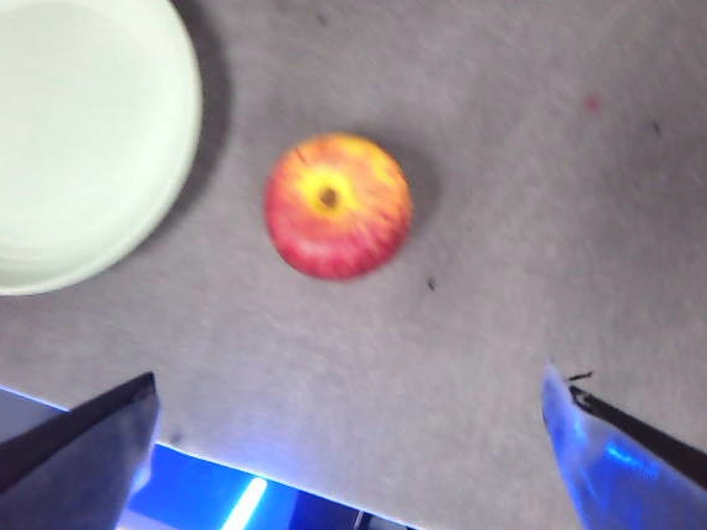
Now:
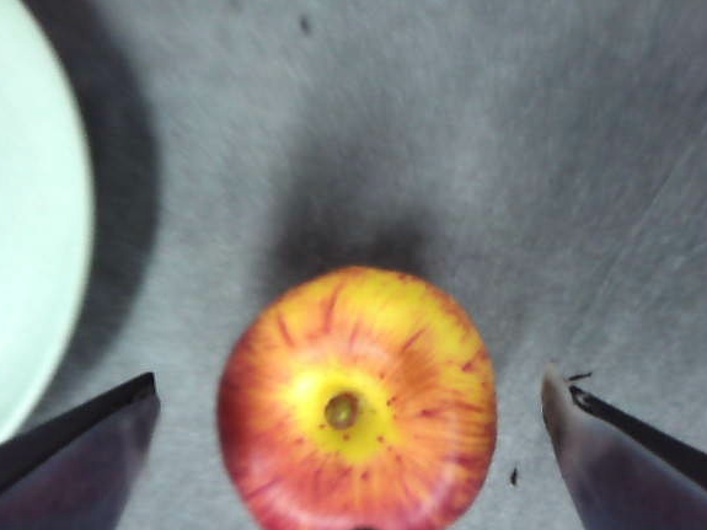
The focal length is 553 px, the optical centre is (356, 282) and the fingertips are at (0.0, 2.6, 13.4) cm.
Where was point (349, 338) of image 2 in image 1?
[332, 160]
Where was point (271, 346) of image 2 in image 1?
[294, 163]
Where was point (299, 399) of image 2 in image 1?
[306, 187]
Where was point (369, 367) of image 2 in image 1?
[341, 173]
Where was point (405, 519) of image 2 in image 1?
[357, 245]
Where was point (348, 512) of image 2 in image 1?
[328, 241]
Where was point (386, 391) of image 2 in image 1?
[349, 185]
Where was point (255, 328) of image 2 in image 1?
[285, 156]
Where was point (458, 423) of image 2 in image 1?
[383, 198]
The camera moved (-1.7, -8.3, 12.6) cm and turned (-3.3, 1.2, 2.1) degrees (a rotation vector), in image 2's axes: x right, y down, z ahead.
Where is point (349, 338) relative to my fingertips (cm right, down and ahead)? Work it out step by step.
Same point in image 1: (332, 160)
Lens distortion: small
Corrected for the turn = (332, 160) rotated by (3.3, -1.2, -2.1) degrees = (315, 127)
Parallax in y = 127 − 338 = -211 px
Pixels from centre = 127 − 282 = -155 px
Depth = (focal length × move down − pixels from centre × move ahead) ÷ parallax = (553 × (-8.3) − (-155) × 12.6) ÷ (-211) = (-4589.9 − (-1953)) ÷ (-211) = -2636.9 ÷ (-211) = 12.5 cm
Right of the camera = (x − centre x) × depth ÷ focal length = (349 − 356) × 12.5 ÷ 553 = -0.2 cm
Down from the camera = (y − centre y) × depth ÷ focal length = (338 − 282) × 12.5 ÷ 553 = 1.3 cm
From the fingertips = (right, down, depth) − fingertips = (-0.2, 1.3, 12.5) − (0.0, 2.6, 13.4) = (-0.2, -1.3, -0.9) cm
Would the fingertips close on that exact spot? maybe
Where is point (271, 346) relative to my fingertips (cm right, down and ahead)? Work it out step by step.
Same point in image 1: (294, 163)
Lens distortion: small
Corrected for the turn = (294, 163) rotated by (3.3, -1.2, -2.1) degrees = (276, 131)
Parallax in y = 131 − 346 = -215 px
Pixels from centre = 131 − 282 = -151 px
Depth = (focal length × move down − pixels from centre × move ahead) ÷ parallax = (553 × (-8.3) − (-151) × 12.6) ÷ (-215) = (-4589.9 − (-1902.6)) ÷ (-215) = -2687.3 ÷ (-215) = 12.5 cm
Right of the camera = (x − centre x) × depth ÷ focal length = (271 − 356) × 12.5 ÷ 553 = -1.9 cm
Down from the camera = (y − centre y) × depth ÷ focal length = (346 − 282) × 12.5 ÷ 553 = 1.4 cm
From the fingertips = (right, down, depth) − fingertips = (-1.9, 1.4, 12.5) − (0.0, 2.6, 13.4) = (-1.9, -1.2, -0.9) cm
Would the fingertips close on that exact spot? maybe
